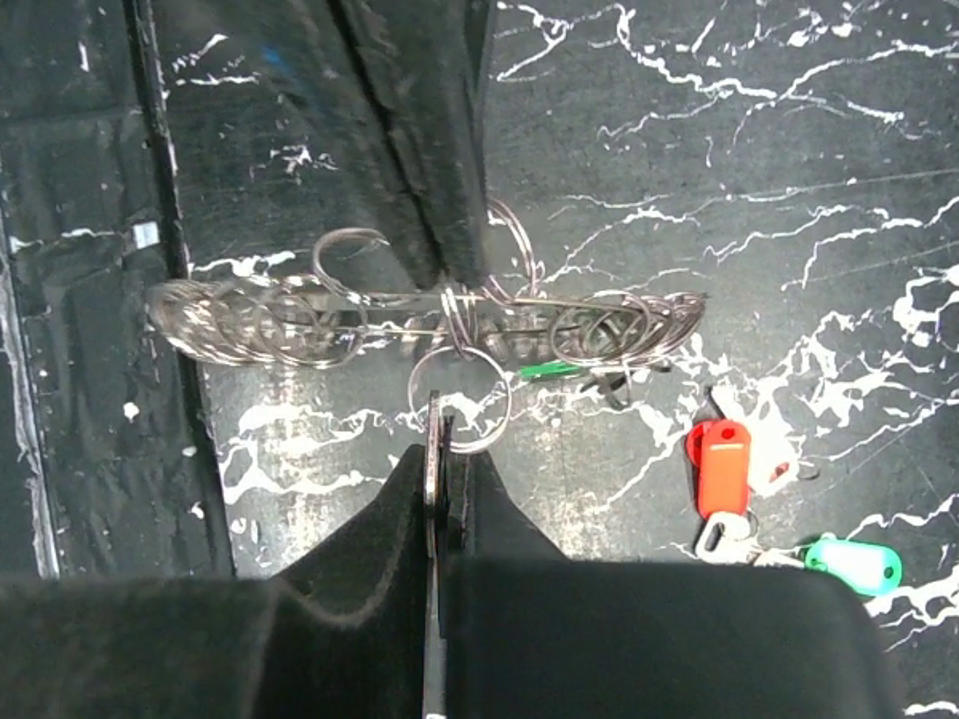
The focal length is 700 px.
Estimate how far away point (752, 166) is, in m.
0.31
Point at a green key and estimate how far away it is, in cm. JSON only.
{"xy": [862, 563], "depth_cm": 30.9}
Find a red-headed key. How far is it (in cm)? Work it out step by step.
Pixel: (720, 438)
Edges: (715, 421), (726, 510)
Apparent span = sqrt((726 - 715)^2 + (510 - 421)^2) = 90 px
Real span: about 4.0 cm
Depth = focal length * real span / apparent span = 700 * 4.0 / 90 = 31.1 cm
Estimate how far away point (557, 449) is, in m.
0.30
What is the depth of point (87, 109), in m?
0.29
